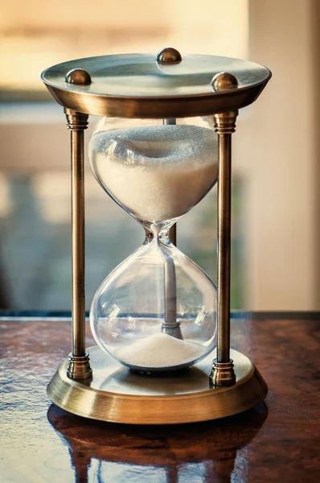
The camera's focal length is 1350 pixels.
is the brass frame @ (x=167, y=109) closer than 130 cm to the camera
Answer yes or no. Answer: yes
What's the length of the vector from the brass base @ (x=155, y=393) to the circular brass disc @ (x=154, y=86)? Answer: 13.8 cm
the camera and the brass base @ (x=155, y=393) less than 20 cm apart? Answer yes or no. Answer: no
The sand timer @ (x=155, y=280) is how far from the spot at pixel (x=166, y=374)? Answer: 4.5 cm
Compute the norm of the vector from the brass frame @ (x=167, y=109) to the curved glass @ (x=157, y=272). Answer: 8.9 cm
